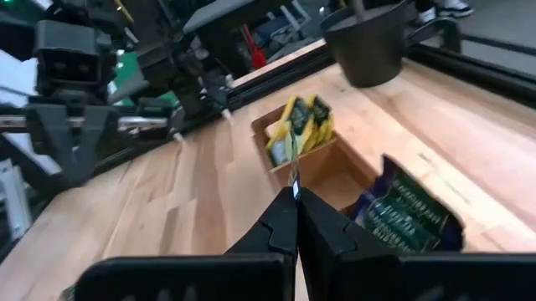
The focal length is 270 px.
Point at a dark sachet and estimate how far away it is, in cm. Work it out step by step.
Position in the image: (399, 212)
Edges: (370, 188), (460, 249)
Apparent span = √((460 − 370)² + (249 − 188)²) = 109 px
Real span ≈ 6.1 cm
Depth = focal length × real span / apparent span = 270 × 6.1 / 109 = 15.1 cm
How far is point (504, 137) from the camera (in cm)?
24.1
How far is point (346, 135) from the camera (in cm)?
33.8
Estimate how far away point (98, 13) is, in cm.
33.8
